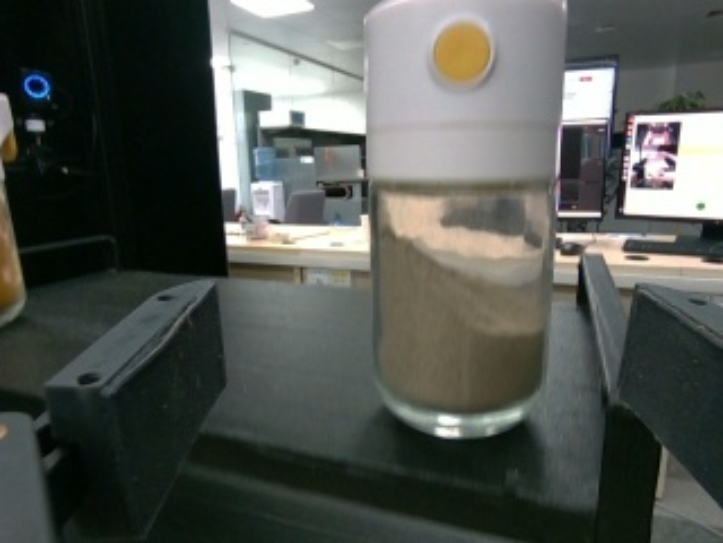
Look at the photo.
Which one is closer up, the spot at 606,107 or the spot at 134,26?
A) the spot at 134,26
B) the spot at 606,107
A)
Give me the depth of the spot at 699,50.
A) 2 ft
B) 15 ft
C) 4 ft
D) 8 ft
B)
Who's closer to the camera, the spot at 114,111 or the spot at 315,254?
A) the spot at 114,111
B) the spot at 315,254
A)
